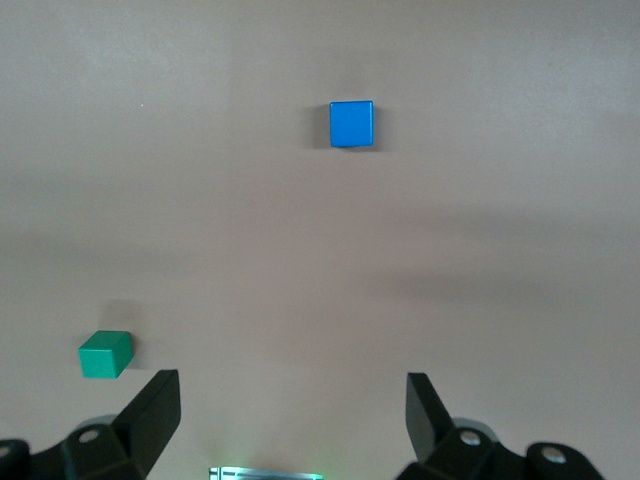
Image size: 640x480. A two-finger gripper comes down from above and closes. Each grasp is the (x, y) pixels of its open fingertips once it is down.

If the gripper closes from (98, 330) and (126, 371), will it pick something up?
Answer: Yes

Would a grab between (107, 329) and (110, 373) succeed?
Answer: Yes

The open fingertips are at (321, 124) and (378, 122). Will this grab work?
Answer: Yes

